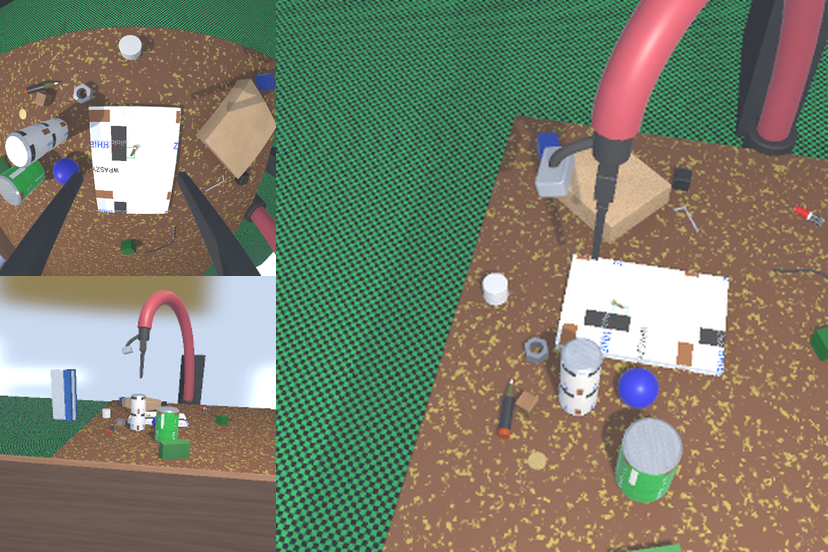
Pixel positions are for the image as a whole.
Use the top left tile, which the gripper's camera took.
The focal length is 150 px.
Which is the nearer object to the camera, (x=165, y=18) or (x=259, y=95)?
(x=259, y=95)

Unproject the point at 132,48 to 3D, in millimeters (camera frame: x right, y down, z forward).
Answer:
(-7, -146, 211)

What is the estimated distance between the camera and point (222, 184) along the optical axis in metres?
0.324

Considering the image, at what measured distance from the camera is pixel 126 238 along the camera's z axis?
1.215ft

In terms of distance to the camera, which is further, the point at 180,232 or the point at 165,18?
the point at 165,18

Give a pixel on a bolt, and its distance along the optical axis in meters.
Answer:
[134,150], 0.272 meters

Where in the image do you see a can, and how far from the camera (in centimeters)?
[35,141], 16.8 centimeters

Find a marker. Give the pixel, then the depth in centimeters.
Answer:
(38, 87), 23.8 centimeters

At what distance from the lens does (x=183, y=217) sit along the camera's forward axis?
1.143ft

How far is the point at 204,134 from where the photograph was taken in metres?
0.261

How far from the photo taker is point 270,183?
1378mm

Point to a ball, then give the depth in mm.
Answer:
(64,169), 250 mm

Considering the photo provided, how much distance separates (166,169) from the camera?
29.1 cm

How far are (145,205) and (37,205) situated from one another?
321 mm

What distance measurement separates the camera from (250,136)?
9.56 inches

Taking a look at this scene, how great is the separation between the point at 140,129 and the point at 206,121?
0.137m

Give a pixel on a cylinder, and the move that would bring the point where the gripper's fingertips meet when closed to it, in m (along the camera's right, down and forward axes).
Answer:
(130, 47), offset (-0.004, -0.177, 0.101)

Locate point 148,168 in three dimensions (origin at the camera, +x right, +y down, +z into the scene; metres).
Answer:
(0.021, 0.061, 0.290)

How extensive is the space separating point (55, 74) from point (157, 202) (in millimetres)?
352

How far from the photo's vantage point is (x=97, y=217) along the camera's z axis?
1.131 ft

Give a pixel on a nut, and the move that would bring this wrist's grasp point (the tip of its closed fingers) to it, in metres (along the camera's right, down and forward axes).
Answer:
[77, 93], offset (-0.105, -0.113, 0.143)

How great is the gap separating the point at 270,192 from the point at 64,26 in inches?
122.79
